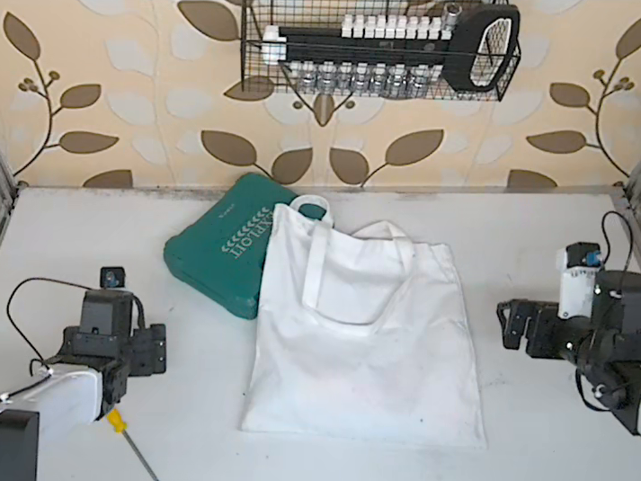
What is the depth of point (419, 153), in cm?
120.6
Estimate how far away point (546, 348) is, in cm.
81.1
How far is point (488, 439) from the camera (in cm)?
92.1
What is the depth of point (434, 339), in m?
1.012
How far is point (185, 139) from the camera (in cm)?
118.4
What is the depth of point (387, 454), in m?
0.911
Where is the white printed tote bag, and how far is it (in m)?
(365, 332), 0.993 m
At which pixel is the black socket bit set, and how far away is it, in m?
(476, 48), 0.851 m
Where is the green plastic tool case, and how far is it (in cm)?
(219, 254), 107.0 cm
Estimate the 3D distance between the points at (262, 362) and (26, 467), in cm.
50.5
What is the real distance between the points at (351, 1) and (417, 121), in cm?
27.7
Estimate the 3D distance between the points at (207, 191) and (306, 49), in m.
0.429
